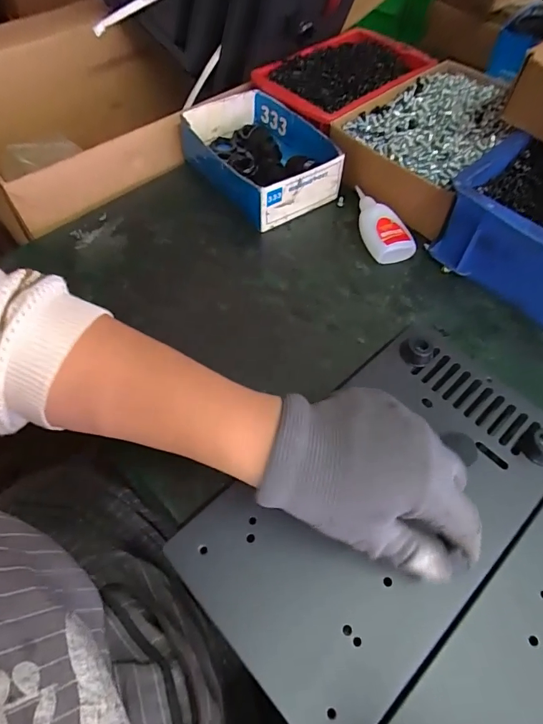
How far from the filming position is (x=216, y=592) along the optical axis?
26.3 cm

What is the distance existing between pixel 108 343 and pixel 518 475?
286 millimetres

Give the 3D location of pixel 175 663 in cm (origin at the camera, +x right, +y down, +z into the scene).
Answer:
(-6.8, 21.1, 30.3)

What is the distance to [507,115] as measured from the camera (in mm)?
413

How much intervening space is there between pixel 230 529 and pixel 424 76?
21.39 inches

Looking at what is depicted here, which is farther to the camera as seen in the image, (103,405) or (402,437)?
(103,405)

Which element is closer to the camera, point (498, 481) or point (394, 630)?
point (394, 630)

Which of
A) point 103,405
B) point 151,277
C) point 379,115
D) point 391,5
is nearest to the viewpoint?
point 103,405

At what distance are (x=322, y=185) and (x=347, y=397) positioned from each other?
11.05 inches

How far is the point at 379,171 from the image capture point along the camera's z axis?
43.7cm

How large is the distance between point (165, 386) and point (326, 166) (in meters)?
0.30

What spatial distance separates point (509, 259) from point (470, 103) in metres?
0.23

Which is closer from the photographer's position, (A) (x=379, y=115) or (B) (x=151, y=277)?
(B) (x=151, y=277)

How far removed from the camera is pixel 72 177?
1.477ft

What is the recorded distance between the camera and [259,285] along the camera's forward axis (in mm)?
409

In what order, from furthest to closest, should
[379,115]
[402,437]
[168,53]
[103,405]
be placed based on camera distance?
[168,53]
[379,115]
[103,405]
[402,437]

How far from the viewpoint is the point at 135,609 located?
1.042ft

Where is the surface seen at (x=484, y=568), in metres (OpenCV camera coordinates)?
(0.130, 0.127, 0.265)

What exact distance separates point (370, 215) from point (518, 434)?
0.24 metres

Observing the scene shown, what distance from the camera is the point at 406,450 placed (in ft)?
0.71

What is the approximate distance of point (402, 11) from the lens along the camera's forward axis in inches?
33.27

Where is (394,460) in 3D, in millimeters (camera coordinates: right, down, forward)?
(61, 49, 215)

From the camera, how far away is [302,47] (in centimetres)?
51.3
